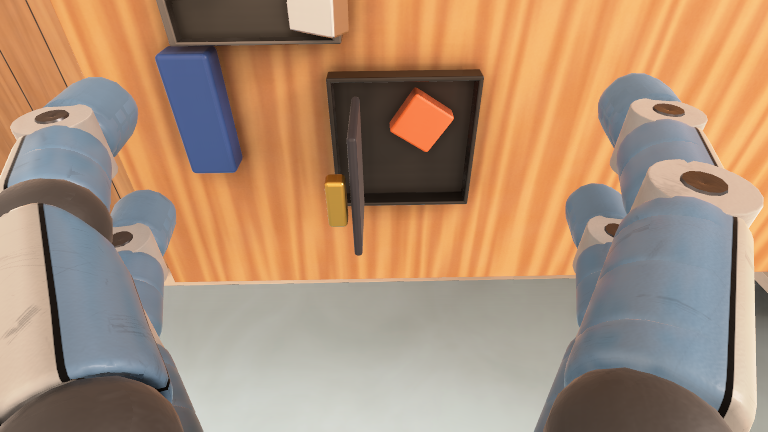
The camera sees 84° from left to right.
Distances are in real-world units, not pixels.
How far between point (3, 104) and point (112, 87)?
5.021 feet

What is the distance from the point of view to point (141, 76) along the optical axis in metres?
0.438

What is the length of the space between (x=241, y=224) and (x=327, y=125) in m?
0.187

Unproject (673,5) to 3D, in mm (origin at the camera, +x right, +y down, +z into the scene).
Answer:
(275, -200, 405)

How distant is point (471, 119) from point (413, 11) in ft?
0.407

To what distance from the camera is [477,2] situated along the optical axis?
1.313 ft

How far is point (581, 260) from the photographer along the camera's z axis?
0.395 feet

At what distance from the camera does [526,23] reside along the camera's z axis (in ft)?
1.353

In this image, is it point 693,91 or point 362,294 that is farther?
point 362,294

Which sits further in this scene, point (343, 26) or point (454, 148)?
point (454, 148)

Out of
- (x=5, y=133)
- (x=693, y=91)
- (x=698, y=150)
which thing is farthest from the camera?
(x=5, y=133)

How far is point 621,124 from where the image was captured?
0.356ft

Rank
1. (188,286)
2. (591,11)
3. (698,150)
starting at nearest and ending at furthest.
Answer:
(698,150) < (591,11) < (188,286)

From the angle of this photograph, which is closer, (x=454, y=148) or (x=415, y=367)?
(x=454, y=148)

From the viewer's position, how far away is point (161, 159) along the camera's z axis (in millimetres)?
498

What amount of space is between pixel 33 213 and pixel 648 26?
50.4 cm

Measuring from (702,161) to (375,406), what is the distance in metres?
1.234

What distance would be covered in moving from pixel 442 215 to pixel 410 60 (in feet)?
0.673

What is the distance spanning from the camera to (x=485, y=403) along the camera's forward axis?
1.191 m

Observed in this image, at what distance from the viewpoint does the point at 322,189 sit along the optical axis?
0.527 meters

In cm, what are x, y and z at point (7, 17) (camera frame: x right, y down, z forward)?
(-95.6, -50.4, 108.1)

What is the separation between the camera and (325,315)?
4.728ft

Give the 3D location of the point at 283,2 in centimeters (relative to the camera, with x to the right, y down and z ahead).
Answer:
(-9.1, -19.4, 38.7)
